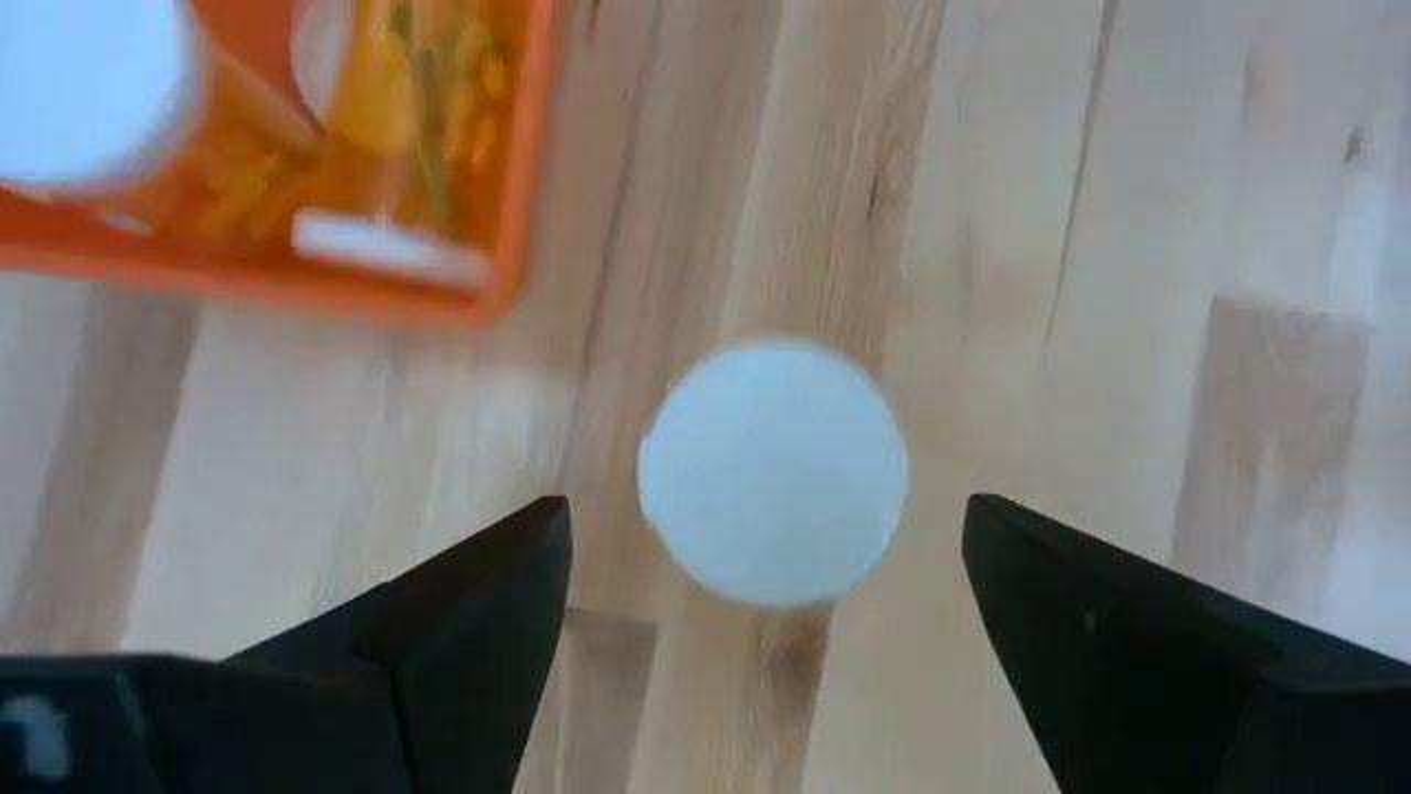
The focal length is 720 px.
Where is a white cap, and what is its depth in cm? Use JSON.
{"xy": [772, 455], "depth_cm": 12.0}
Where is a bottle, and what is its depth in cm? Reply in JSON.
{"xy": [155, 135], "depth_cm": 11.6}
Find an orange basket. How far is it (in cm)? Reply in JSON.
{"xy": [56, 243], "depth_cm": 12.5}
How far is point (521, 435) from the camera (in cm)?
18.3
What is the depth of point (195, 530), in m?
0.178
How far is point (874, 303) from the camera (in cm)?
19.0
